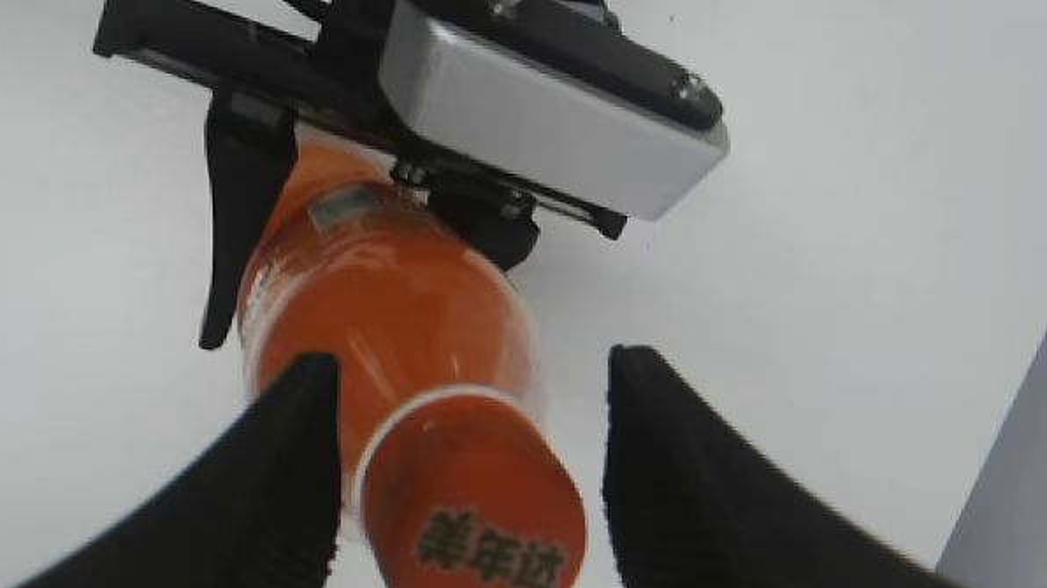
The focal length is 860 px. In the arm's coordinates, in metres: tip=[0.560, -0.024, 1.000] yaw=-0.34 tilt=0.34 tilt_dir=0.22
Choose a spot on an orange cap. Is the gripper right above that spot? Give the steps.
Orange cap: pixel (476, 539)
Where the gripper would land: (480, 416)
Gap right in the image ≈ -0.007 m
Gap up in the image ≈ -0.005 m
Image right, in the arm's axes = (cos(yaw), sin(yaw)) = (cos(-0.34), sin(-0.34)) = (0.943, -0.333)
Image up, in the arm's axes = (-sin(yaw), cos(yaw)) = (0.333, 0.943)
Move = gap right · image right + gap up · image up = -0.007 · (0.943, -0.333) + (-0.005) · (0.333, 0.943) = (-0.008, -0.002) m
New position = tip + move = (0.560, -0.024) + (-0.008, -0.002) = (0.552, -0.026) m
Length of the move = √((-0.008)² + (-0.002)²) = 0.008 m
Lined up (within 0.02 m)? 0.008 < 0.02, so yes
